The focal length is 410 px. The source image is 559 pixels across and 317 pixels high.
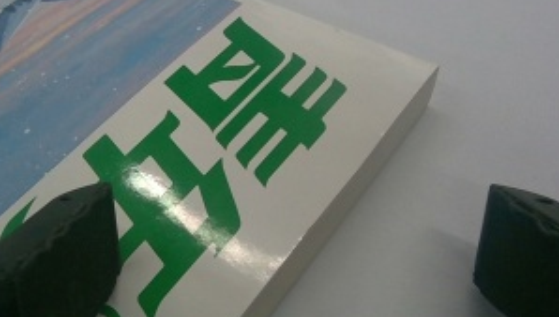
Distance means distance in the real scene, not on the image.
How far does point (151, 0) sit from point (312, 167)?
4.01 inches

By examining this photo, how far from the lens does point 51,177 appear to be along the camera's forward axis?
0.374ft

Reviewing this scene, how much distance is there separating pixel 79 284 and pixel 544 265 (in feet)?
0.260

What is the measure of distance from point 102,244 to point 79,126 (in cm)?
6.1

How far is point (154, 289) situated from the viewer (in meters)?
0.091

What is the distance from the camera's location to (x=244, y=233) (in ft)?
0.315

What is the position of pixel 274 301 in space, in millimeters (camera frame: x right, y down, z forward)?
(-1, 35, 98)

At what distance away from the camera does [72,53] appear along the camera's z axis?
0.146m

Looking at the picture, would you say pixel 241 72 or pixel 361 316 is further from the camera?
pixel 241 72

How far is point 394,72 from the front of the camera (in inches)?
4.78

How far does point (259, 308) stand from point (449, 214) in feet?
0.190

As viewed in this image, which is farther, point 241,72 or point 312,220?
point 241,72

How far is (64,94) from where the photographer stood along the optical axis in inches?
5.25

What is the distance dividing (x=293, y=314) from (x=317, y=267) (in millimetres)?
14

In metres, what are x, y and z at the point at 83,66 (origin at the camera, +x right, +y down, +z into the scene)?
(-0.069, -0.032, 0.141)

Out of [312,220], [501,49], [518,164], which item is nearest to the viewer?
[312,220]

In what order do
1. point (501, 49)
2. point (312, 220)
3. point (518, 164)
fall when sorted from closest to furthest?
point (312, 220), point (518, 164), point (501, 49)

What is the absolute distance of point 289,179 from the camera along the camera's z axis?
10.4 cm

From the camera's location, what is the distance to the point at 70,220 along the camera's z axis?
0.068 metres

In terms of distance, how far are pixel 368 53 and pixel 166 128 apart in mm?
65

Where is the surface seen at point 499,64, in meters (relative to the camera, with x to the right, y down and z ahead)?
(0.074, -0.031, 0.141)

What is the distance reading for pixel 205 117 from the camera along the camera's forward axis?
120 mm

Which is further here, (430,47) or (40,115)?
(430,47)
